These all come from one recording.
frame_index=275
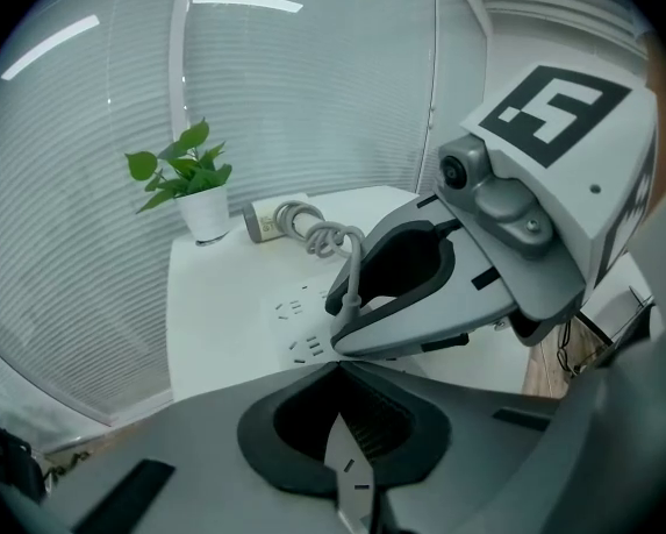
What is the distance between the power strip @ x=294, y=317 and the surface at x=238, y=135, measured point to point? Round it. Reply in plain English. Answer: That's roughly 51 centimeters.
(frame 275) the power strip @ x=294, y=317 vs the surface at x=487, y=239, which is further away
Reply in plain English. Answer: Looks like the power strip @ x=294, y=317.
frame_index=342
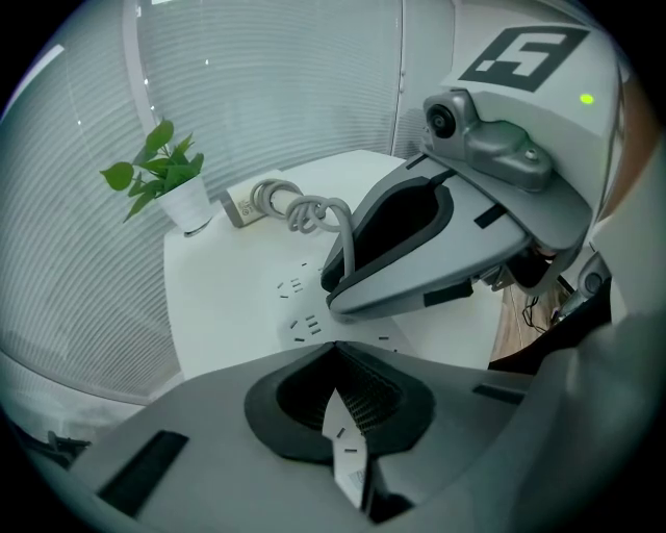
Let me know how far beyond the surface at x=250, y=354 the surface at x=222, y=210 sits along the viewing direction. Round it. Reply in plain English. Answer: The surface at x=222, y=210 sits 18 centimeters further back.
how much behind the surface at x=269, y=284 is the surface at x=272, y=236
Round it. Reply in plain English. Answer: About 6 centimeters further away.
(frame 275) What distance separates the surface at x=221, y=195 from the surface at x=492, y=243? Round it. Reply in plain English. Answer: Straight line: 40 centimeters.
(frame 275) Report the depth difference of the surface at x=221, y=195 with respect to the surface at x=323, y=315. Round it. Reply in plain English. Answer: It's 15 centimeters farther away.
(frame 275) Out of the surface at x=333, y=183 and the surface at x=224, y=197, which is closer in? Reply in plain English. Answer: The surface at x=224, y=197 is nearer.
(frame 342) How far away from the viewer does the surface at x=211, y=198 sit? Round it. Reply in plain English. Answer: Roughly 38 centimeters.
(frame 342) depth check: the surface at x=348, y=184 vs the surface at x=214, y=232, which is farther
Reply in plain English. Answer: Farther: the surface at x=348, y=184
